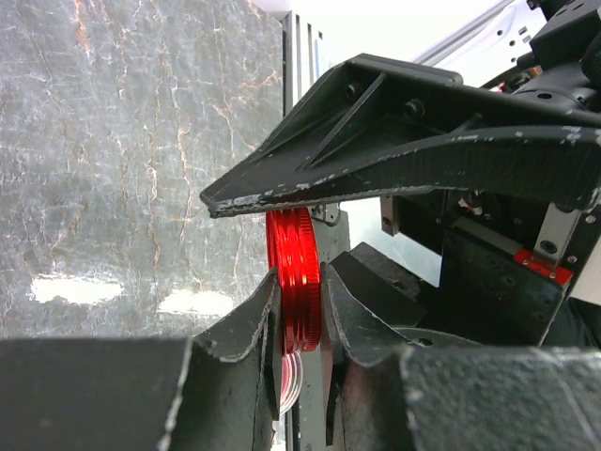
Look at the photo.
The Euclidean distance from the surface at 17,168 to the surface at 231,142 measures 23.6 centimeters.
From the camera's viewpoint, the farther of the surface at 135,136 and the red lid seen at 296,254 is the surface at 135,136.
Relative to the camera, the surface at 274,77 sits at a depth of 58.5 centimeters.
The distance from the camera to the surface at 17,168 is 31.0 centimeters.
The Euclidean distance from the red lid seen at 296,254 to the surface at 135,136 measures 34.3 centimeters.
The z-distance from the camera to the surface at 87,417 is 3.0 centimeters.
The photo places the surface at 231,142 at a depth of 48.3 centimeters.
